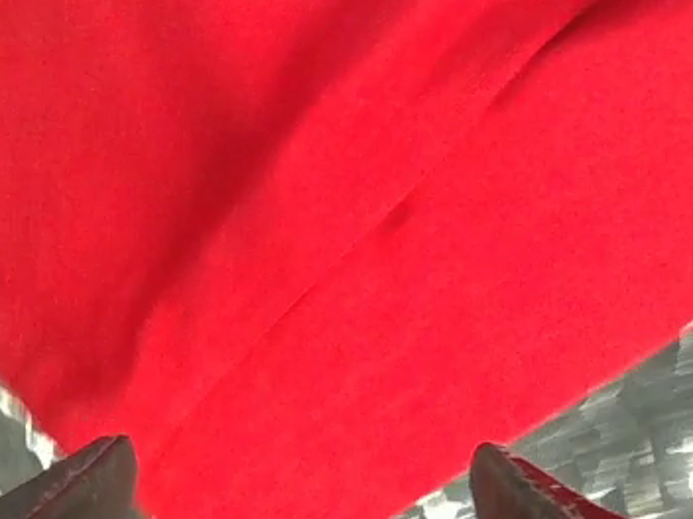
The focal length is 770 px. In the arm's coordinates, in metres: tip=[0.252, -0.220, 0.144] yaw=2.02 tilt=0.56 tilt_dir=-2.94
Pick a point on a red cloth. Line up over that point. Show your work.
Red cloth: at (302, 189)
Where the gripper would land: (251, 307)
Offset right in the picture ≈ 0.017 m
Offset up in the picture ≈ 0.040 m
Picture right, in the arm's axes = (cos(yaw), sin(yaw)) = (cos(2.02), sin(2.02)) = (-0.434, 0.901)
Picture up, in the arm's axes = (-sin(yaw), cos(yaw)) = (-0.901, -0.434)
Move = offset right × picture right + offset up × picture up = 0.017 × (-0.434, 0.901) + 0.040 × (-0.901, -0.434) = (-0.043, -0.002) m
New position = tip + move = (0.252, -0.220) + (-0.043, -0.002) = (0.209, -0.222) m
Length of the move = √((-0.043)² + (-0.002)²) = 0.043 m
Lined up before moving (within 0.02 m)? 0.043 ≥ 0.02, so no
